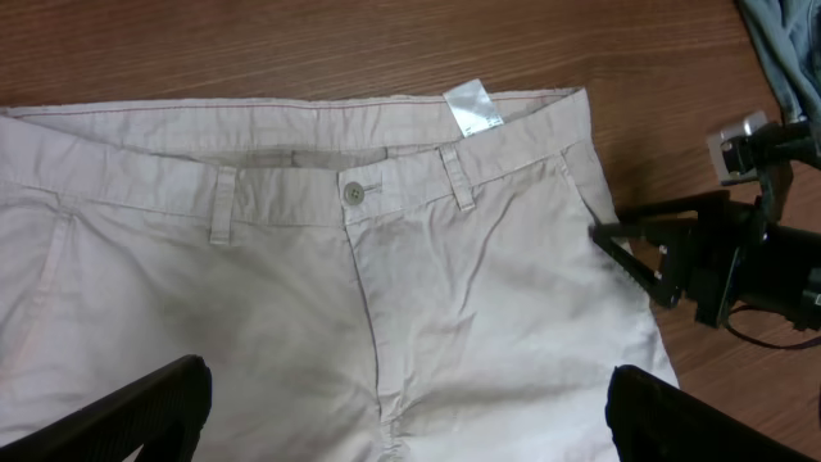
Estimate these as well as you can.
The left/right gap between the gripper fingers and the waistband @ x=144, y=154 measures 18.8 centimeters left.
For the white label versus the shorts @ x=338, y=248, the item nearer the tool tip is the shorts.
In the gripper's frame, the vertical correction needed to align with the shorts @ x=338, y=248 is 8.0 centimeters down.
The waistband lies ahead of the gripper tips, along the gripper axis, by 21.4 centimeters.
